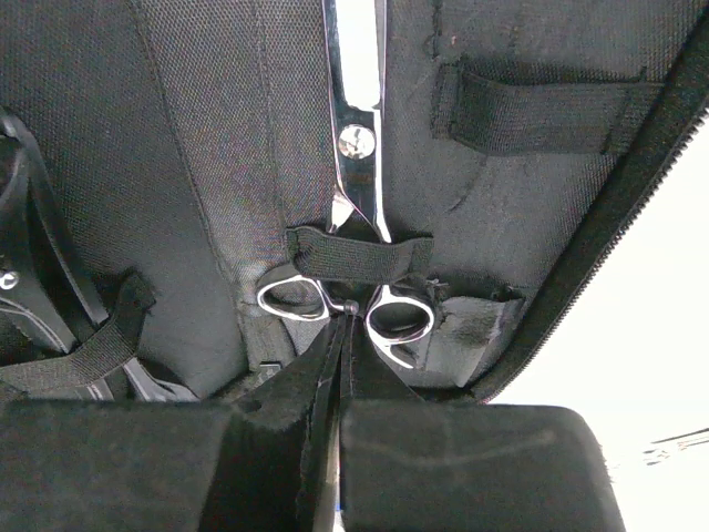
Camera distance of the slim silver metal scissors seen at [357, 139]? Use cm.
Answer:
roughly 9.5 cm
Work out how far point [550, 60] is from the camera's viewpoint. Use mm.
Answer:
roughly 84 mm
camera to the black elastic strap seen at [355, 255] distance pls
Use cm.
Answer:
roughly 11.7 cm
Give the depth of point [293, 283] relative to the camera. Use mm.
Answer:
roughly 134 mm
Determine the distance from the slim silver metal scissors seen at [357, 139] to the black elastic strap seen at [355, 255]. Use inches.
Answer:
roughly 1.3 in
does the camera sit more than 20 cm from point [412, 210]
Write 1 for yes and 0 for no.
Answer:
0
